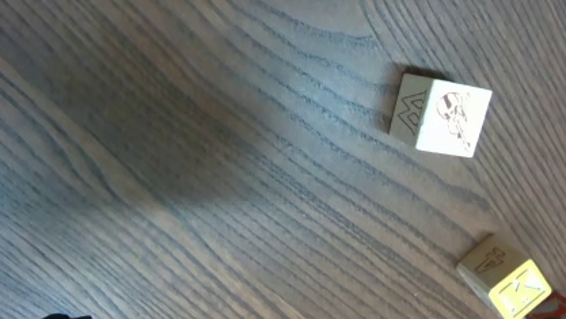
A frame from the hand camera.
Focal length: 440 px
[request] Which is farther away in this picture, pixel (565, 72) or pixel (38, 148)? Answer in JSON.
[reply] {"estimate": "pixel (565, 72)"}
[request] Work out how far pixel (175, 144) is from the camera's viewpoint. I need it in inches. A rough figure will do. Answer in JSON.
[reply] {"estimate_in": 8}
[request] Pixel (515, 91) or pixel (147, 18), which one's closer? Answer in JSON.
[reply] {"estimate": "pixel (147, 18)"}
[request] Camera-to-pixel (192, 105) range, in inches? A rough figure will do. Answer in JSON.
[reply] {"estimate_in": 8}
